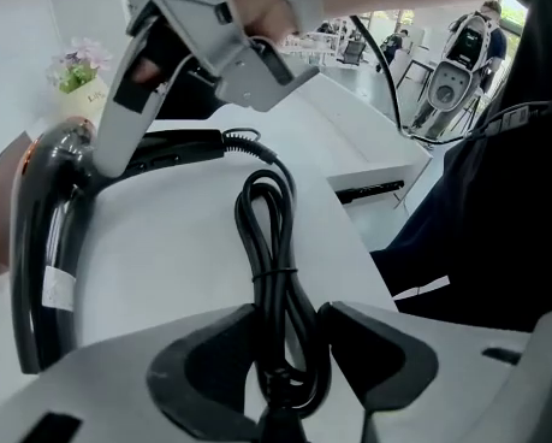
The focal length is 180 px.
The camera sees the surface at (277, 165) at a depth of 180 mm.
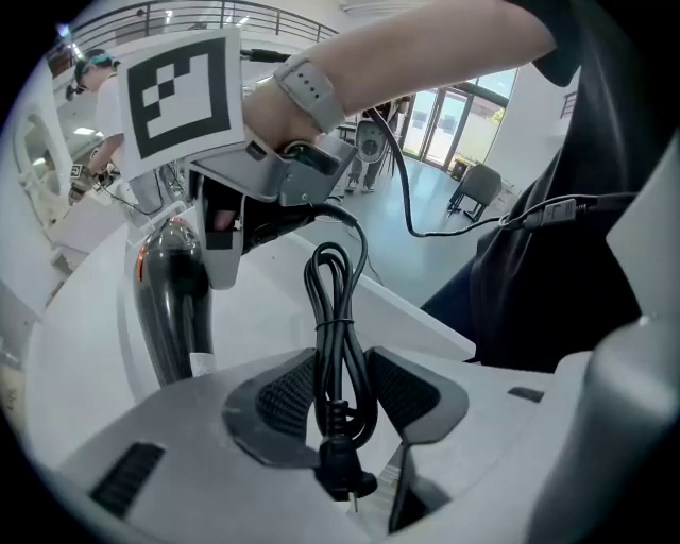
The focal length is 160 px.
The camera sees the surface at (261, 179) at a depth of 81 mm.
